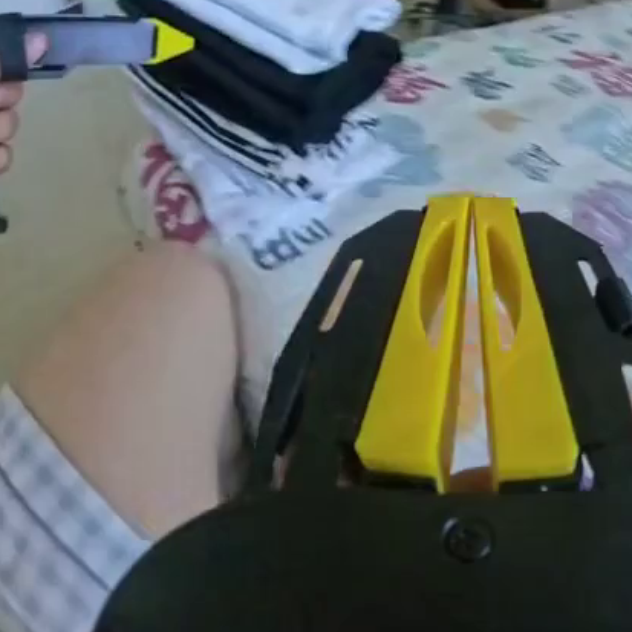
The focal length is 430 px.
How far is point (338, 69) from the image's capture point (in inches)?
16.13

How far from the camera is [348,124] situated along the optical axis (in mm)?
510

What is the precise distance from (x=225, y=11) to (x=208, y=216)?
0.22 meters

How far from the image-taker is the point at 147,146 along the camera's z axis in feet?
1.88

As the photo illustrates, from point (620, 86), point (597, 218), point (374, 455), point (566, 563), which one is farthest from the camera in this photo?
point (620, 86)

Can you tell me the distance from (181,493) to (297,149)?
13.68 inches

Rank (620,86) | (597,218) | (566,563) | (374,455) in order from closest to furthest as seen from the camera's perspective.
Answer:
(566,563)
(374,455)
(597,218)
(620,86)

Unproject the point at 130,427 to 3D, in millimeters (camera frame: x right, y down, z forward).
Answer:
(-153, 93, 349)

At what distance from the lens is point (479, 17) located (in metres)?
1.49

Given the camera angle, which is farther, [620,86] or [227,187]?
[620,86]

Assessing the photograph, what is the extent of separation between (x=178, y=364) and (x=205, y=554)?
370 millimetres

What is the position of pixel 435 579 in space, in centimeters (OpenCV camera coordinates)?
(1.2, 3.3, 4.9)

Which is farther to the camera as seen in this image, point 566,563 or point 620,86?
point 620,86

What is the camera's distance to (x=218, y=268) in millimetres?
485

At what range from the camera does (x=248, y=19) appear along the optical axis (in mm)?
374

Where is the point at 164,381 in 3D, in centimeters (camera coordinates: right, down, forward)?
(-13.7, 6.1, 39.3)

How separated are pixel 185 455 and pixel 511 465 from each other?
14.62 inches

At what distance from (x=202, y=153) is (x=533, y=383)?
0.48 meters

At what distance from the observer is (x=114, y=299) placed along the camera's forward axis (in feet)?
1.30

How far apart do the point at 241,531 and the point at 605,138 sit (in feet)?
2.38

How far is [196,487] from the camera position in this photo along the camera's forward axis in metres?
0.38

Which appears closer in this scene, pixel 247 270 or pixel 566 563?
pixel 566 563

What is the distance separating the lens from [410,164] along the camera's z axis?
541 millimetres
